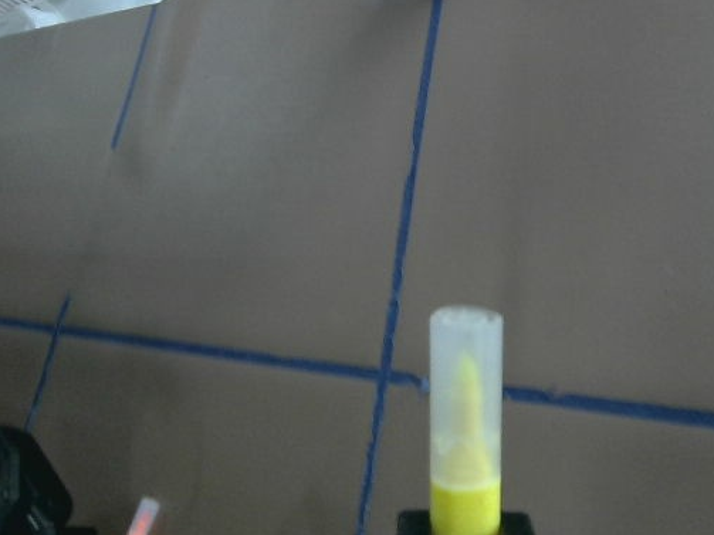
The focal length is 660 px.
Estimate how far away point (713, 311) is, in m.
0.41
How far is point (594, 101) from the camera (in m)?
0.50
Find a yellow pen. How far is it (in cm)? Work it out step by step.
Pixel: (467, 334)
Endpoints: (430, 422), (500, 422)
Apparent span = 500 − 430 = 70 px
True span ≈ 1.5 cm
Distance = focal length × true span / apparent span = 660 × 1.5 / 70 = 14.1 cm
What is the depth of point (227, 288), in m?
0.60
